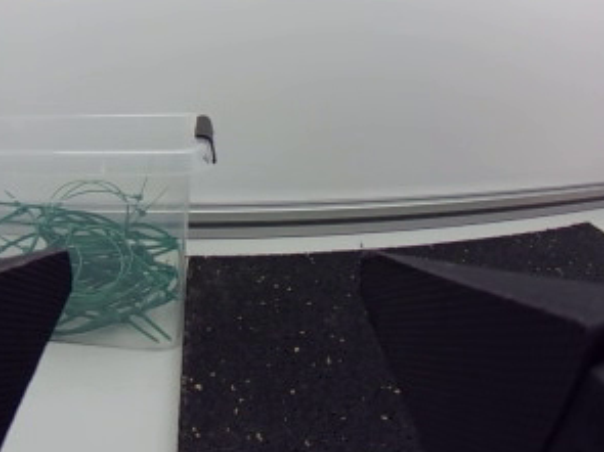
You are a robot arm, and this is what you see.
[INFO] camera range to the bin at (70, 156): 0.279 m
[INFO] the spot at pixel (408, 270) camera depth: 0.092 m
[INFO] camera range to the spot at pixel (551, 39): 0.663 m
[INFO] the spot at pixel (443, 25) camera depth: 0.612 m
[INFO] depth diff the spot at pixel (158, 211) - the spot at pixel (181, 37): -0.227 m
